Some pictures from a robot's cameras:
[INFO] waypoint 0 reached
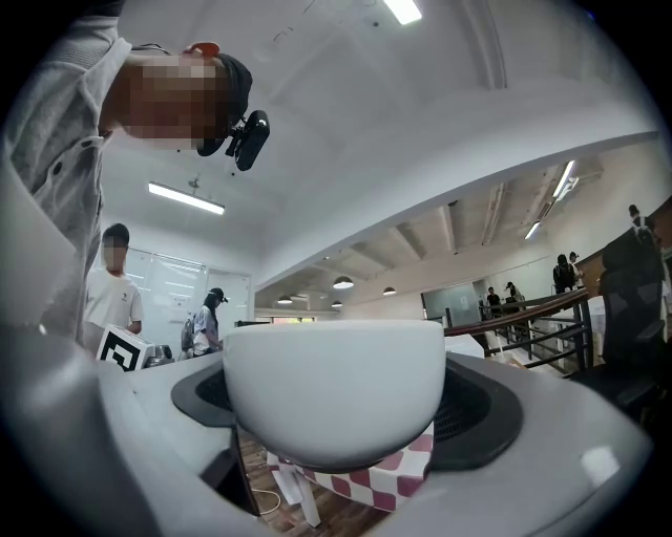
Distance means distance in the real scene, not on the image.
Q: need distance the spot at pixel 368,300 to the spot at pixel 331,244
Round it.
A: 4.4 meters
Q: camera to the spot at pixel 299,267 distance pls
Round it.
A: Approximately 2.6 meters.
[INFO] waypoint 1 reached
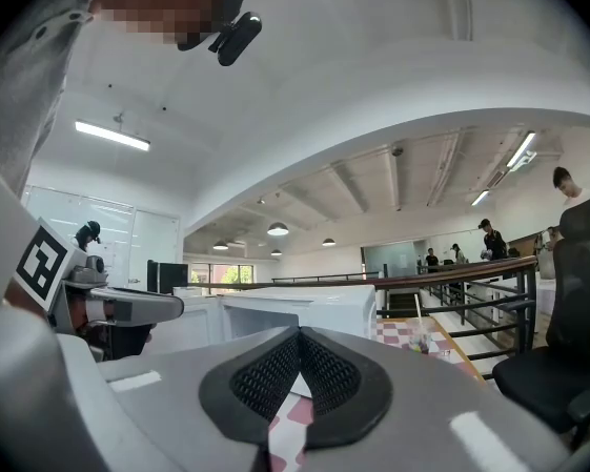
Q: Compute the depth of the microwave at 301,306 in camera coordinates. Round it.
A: Close to 0.3 meters.
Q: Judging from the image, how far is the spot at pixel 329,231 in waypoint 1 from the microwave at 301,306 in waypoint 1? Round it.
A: It comes to 5.4 meters.
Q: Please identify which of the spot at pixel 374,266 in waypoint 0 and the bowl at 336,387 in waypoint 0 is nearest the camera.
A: That would be the bowl at 336,387 in waypoint 0.
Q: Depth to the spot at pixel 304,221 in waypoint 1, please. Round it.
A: Estimated at 5.7 meters.
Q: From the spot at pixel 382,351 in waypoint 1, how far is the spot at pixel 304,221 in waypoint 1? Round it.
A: Around 5.7 meters, point to point.
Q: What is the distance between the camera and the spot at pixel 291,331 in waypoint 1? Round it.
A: It's about 0.1 meters away.
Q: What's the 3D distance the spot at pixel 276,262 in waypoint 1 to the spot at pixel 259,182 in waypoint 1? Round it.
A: ~4.1 meters
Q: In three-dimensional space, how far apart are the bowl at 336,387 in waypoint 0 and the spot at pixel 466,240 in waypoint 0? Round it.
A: 5.8 meters
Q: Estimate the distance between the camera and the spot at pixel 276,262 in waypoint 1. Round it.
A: The camera is 5.6 meters from the spot at pixel 276,262 in waypoint 1.
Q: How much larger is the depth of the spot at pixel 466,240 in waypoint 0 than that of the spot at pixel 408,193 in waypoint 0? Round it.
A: That's about 2.6 meters.
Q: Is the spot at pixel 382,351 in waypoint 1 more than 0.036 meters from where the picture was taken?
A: yes
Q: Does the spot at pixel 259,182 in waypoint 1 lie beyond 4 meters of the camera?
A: no
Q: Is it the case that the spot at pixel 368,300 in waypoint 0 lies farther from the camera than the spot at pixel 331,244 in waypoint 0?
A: yes
